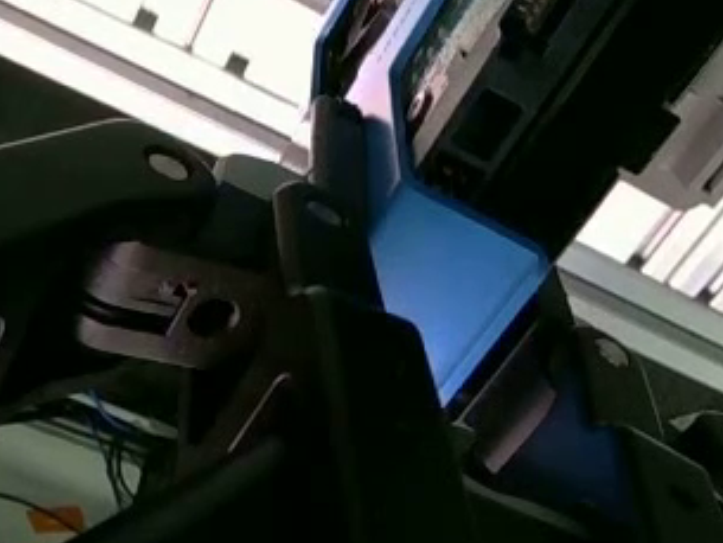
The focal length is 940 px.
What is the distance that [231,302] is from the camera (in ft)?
0.37

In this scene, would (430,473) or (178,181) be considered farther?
(178,181)

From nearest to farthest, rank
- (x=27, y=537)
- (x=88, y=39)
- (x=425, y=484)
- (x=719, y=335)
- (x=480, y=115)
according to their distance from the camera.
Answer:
(x=425, y=484) → (x=480, y=115) → (x=88, y=39) → (x=719, y=335) → (x=27, y=537)

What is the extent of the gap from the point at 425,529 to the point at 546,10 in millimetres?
74

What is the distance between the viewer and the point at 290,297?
0.332 feet

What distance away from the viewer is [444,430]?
0.09 metres

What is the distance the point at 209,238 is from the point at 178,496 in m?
0.04

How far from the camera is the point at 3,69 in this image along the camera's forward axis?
124.4 centimetres

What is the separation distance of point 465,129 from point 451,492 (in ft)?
0.20

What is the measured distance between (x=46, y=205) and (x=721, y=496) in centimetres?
8.5

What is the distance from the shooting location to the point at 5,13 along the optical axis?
37.5 cm

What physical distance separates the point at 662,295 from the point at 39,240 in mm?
386

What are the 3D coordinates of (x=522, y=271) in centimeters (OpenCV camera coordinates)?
(2.3, 0.0, 13.3)

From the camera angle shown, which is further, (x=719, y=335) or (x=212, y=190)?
(x=719, y=335)

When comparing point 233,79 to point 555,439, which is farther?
point 233,79

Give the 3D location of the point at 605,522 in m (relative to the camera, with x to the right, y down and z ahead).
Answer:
(0.025, 0.026, 0.096)

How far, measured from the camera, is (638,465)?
0.10m

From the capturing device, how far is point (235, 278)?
11.1cm

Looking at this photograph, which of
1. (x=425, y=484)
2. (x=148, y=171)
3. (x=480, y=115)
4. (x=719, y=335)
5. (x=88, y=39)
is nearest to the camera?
(x=425, y=484)

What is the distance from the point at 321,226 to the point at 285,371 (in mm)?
23

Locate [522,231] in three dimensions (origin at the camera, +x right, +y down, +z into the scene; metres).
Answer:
(0.023, -0.006, 0.134)

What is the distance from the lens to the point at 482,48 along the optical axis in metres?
0.13

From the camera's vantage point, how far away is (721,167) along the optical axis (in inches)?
14.74
